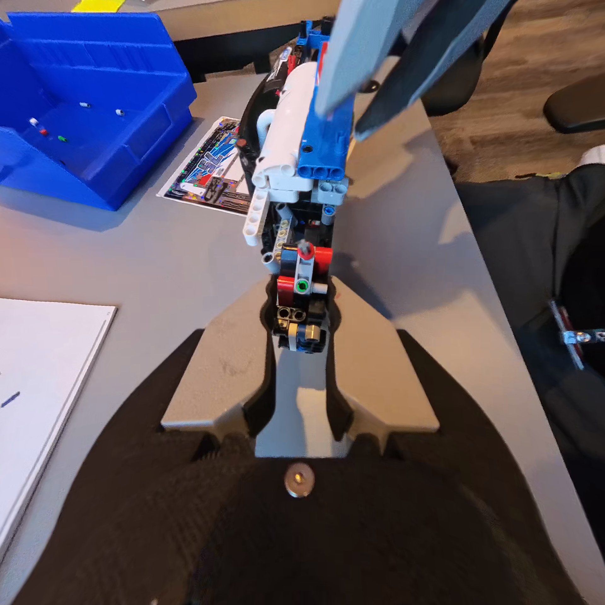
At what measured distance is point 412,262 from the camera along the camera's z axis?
0.764ft

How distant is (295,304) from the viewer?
0.427ft

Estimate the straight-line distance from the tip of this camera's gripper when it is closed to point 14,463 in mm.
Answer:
254

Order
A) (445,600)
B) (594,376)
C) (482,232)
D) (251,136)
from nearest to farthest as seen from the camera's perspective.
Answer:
(445,600)
(251,136)
(594,376)
(482,232)

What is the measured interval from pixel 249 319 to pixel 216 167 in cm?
29.3

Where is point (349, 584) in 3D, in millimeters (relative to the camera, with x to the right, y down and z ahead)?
(7, 42, 38)

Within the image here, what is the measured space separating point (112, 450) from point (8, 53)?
0.62m

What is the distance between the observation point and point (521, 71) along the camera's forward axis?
57.01 inches

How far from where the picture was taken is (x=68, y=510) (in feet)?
0.16

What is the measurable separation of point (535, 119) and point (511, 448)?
182.6 centimetres

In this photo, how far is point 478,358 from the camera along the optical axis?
0.629 feet

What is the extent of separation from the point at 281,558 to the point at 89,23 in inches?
20.97

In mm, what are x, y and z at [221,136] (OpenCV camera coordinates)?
(-109, -224, 343)

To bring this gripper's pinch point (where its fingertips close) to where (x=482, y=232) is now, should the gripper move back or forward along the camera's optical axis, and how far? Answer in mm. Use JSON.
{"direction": "forward", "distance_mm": 189}

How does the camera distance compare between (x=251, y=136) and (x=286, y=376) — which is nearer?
(x=251, y=136)

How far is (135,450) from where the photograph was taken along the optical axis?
5.8cm

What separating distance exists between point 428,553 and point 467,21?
0.16 metres

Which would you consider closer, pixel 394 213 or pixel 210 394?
pixel 210 394

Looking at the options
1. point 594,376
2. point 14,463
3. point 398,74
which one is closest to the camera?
point 398,74

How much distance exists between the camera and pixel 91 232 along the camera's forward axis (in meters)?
0.29

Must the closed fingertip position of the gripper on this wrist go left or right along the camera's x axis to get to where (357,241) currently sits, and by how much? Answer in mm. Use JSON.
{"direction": "right", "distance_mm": 54}

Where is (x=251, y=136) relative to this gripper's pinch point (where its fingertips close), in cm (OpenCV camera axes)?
(-3.3, -9.3, 1.3)

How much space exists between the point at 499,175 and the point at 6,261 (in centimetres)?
158.5

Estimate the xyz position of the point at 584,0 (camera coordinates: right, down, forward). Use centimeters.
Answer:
(187.6, -200.8, 168.6)

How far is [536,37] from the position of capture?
1.56 m

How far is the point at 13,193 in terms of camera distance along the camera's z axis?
33.6 centimetres

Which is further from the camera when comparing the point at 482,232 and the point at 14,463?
the point at 482,232
